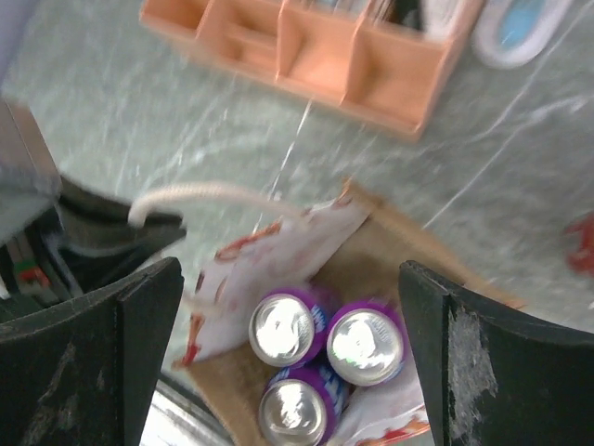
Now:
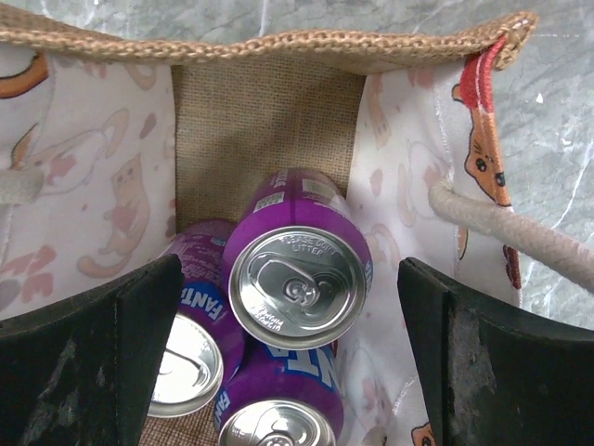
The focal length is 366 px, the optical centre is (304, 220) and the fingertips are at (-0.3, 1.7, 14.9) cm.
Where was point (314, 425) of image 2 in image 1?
[317, 420]
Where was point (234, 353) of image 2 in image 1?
[310, 354]
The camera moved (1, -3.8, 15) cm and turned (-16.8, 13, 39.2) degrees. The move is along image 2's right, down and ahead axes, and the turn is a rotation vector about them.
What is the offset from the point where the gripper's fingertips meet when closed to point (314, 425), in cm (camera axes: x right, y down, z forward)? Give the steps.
Match in image 1: (317, 420)
Lens distortion: small
Without the rotation = (317, 420) rotated by (16.8, -13, -39.2) degrees = (319, 282)
Disparity in y = 282 - 425 = -143 px
Pixels from centre = 282 - 220 = 62 px
Depth = (focal length * move down - pixels from centre * move ahead) / disparity = (366 * (-3.8) - 62 * 15) / (-143) = (-1390.8 - 930) / (-143) = -2320.8 / (-143) = 16.2 cm
Right of the camera = (x - centre x) * depth / focal length = (314 - 304) * 16.2 / 366 = 0.4 cm
Down from the camera = (y - centre y) * depth / focal length = (425 - 220) * 16.2 / 366 = 9.1 cm
From the fingertips = (right, down, depth) - fingertips = (0.4, 9.1, 16.2) - (-0.3, 1.7, 14.9) = (0.7, 7.4, 1.3) cm
Would the fingertips close on that exact spot? no
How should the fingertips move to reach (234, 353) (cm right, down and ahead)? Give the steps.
Match in image 1: (310, 354)
Lens distortion: small
Without the rotation = (310, 354) rotated by (16.8, -13, -39.2) degrees = (279, 244)
Disparity in y = 244 - 353 = -109 px
Pixels from centre = 244 - 220 = 24 px
Depth = (focal length * move down - pixels from centre * move ahead) / disparity = (366 * (-3.8) - 24 * 15) / (-109) = (-1390.8 - 360) / (-109) = -1750.8 / (-109) = 16.1 cm
Right of the camera = (x - centre x) * depth / focal length = (234 - 304) * 16.1 / 366 = -3.1 cm
Down from the camera = (y - centre y) * depth / focal length = (353 - 220) * 16.1 / 366 = 5.9 cm
From the fingertips = (right, down, depth) - fingertips = (-3.1, 5.9, 16.1) - (-0.3, 1.7, 14.9) = (-2.8, 4.2, 1.2) cm
Would the fingertips close on that exact spot? no
